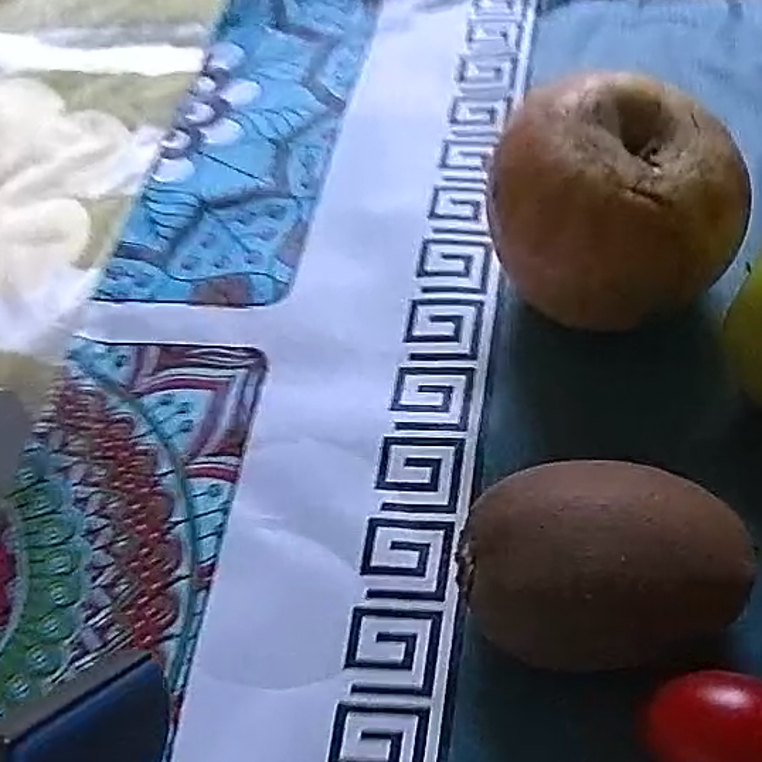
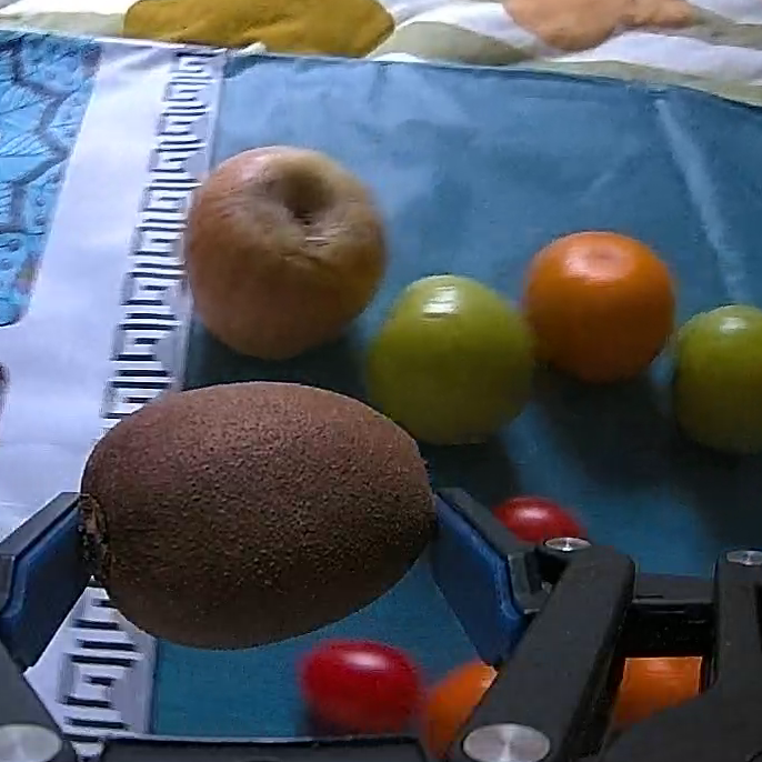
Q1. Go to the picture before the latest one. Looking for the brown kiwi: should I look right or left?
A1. right

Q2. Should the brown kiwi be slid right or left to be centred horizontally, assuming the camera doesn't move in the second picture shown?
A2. right

